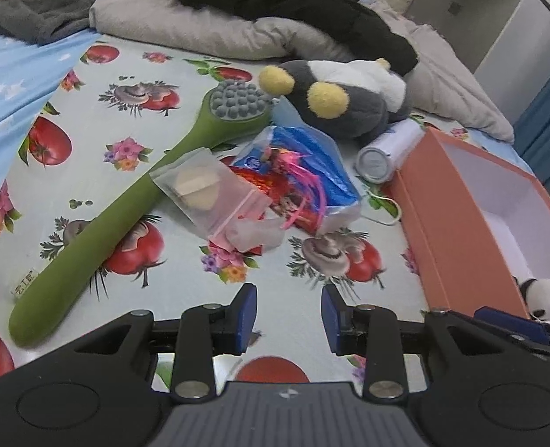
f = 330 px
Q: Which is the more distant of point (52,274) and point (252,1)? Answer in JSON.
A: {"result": "point (252,1)"}
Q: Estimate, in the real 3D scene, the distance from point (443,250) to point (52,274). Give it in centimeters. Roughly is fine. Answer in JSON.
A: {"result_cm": 41}
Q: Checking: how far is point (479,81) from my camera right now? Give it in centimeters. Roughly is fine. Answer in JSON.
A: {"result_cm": 168}
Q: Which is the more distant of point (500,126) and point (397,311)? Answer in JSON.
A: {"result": "point (500,126)"}
